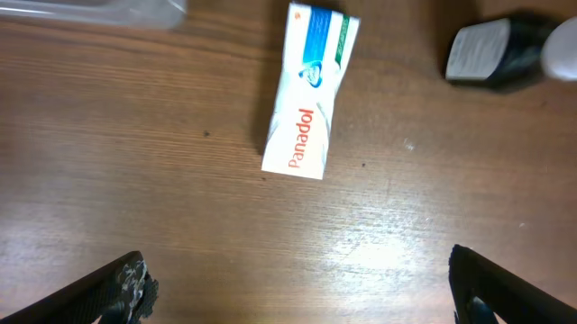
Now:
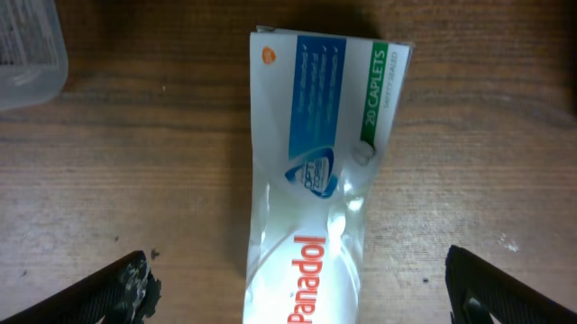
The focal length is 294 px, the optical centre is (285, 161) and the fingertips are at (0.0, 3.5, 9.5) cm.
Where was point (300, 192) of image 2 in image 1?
[304, 83]
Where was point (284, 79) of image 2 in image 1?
[303, 26]
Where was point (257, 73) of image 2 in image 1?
[291, 22]
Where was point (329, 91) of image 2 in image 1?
[322, 35]
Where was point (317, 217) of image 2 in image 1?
[311, 98]
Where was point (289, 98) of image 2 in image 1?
[305, 35]
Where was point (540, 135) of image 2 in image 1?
[422, 82]
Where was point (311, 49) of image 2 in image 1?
[316, 13]
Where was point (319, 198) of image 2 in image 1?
[313, 87]
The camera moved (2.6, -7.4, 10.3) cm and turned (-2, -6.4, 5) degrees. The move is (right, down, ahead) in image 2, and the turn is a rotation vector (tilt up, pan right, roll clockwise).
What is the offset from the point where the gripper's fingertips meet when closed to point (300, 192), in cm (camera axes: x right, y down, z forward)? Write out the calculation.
Same point in image 1: (304, 83)
Lens distortion: small
With the camera's turn undone = (304, 83) rotated by (2, 6.4, -5) degrees = (330, 68)
Disparity in y = 68 - 192 = -124 px
Pixels from centre = 68 - 161 = -93 px
Depth = (focal length * move down - pixels from centre * move ahead) / disparity = (294 * (-7.4) - (-93) * 10.3) / (-124) = (-2175.6 - (-957.9)) / (-124) = -1217.7 / (-124) = 9.8 cm
Right of the camera = (x - centre x) * depth / focal length = (300 - 285) * 9.8 / 294 = 0.5 cm
Down from the camera = (y - centre y) * depth / focal length = (192 - 161) * 9.8 / 294 = 1.0 cm
Offset = (right, down, depth) - fingertips = (0.5, 1.0, 9.8) - (0.0, 3.5, 9.5) = (0.5, -2.5, 0.3) cm
Between the fingers? no
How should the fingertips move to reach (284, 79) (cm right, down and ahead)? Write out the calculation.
Same point in image 1: (303, 26)
Lens distortion: small
With the camera's turn undone = (303, 26) rotated by (2, 6.4, -5) degrees = (324, 9)
Disparity in y = 9 - 79 = -70 px
Pixels from centre = 9 - 161 = -152 px
Depth = (focal length * move down - pixels from centre * move ahead) / disparity = (294 * (-7.4) - (-152) * 10.3) / (-70) = (-2175.6 - (-1565.6)) / (-70) = -610 / (-70) = 8.7 cm
Right of the camera = (x - centre x) * depth / focal length = (284 - 285) * 8.7 / 294 = 0.0 cm
Down from the camera = (y - centre y) * depth / focal length = (79 - 161) * 8.7 / 294 = -2.4 cm
Offset = (right, down, depth) - fingertips = (0.0, -2.4, 8.7) - (0.0, 3.5, 9.5) = (0.0, -5.9, -0.8) cm
Between the fingers? no
